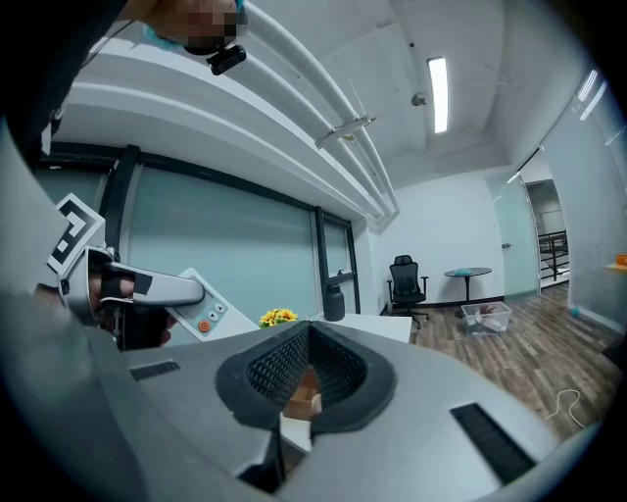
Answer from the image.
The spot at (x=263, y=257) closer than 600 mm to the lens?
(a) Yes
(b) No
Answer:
b
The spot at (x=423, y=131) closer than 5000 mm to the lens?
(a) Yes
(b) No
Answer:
a
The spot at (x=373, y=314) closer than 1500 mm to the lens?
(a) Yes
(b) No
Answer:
b
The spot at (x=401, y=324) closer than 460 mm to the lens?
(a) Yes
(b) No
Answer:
b
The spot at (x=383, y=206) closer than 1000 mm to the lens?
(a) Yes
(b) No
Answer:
b
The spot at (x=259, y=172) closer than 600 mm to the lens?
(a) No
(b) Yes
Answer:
a
